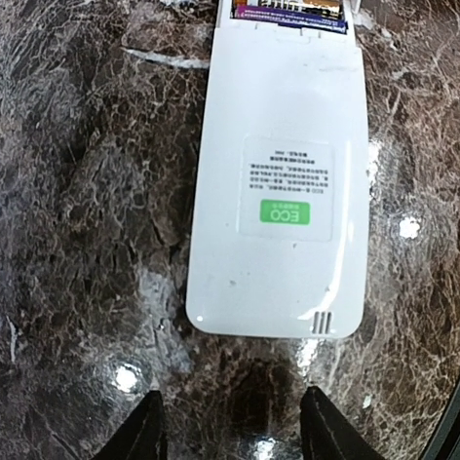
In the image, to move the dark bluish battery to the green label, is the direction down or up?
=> down
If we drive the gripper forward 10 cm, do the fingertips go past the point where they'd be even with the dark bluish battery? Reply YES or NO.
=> YES
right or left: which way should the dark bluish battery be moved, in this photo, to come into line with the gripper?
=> left
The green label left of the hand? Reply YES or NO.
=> NO
